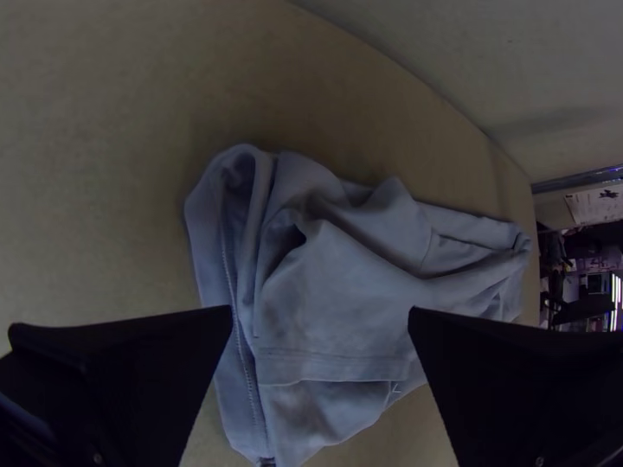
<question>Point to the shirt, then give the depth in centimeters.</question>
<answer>339,294, 20 cm</answer>
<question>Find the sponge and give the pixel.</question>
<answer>I can't find the sponge in this picture.</answer>
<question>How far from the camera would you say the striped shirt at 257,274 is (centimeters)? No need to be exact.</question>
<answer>I can't spot any striped shirt.</answer>
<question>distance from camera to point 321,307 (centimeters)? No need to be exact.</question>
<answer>19 cm</answer>
